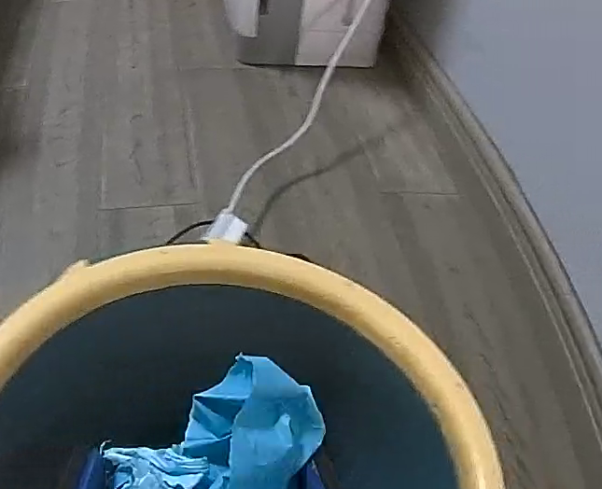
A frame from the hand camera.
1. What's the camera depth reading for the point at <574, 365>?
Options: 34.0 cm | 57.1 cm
57.1 cm
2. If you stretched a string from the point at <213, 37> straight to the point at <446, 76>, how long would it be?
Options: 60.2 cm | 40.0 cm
40.0 cm
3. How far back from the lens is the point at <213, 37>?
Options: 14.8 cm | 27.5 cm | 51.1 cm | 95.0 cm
95.0 cm
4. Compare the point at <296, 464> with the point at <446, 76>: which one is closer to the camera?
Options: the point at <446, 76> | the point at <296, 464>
the point at <296, 464>
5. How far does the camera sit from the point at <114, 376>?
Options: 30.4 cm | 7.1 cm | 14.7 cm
30.4 cm
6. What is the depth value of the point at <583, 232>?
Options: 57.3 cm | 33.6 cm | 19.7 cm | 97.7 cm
57.3 cm
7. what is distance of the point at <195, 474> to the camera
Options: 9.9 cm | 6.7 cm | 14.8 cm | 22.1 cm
9.9 cm
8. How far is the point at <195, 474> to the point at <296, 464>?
1.9 cm
